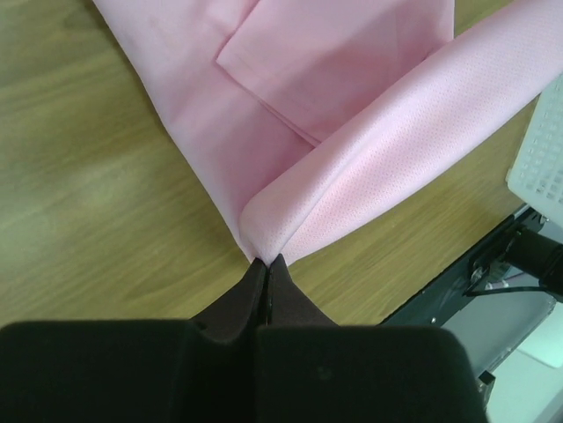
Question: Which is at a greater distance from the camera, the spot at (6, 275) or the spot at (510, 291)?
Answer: spot at (510, 291)

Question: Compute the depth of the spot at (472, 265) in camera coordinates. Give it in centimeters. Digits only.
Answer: 50.7

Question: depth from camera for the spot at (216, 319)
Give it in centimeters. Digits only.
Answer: 7.8

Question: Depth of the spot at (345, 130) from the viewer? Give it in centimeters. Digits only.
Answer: 14.3

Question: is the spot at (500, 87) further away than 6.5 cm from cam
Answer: Yes.

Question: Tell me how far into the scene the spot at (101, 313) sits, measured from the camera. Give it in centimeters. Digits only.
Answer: 22.1

